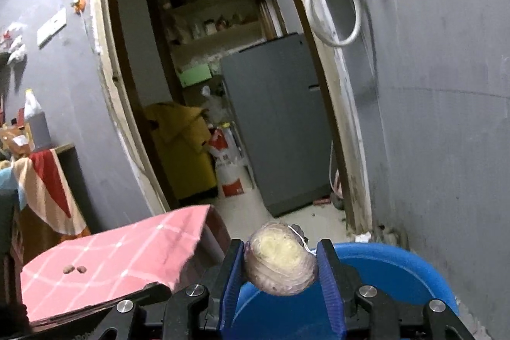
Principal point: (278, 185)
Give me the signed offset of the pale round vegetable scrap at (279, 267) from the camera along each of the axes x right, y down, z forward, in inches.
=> 0.1, 1.6, 4.4
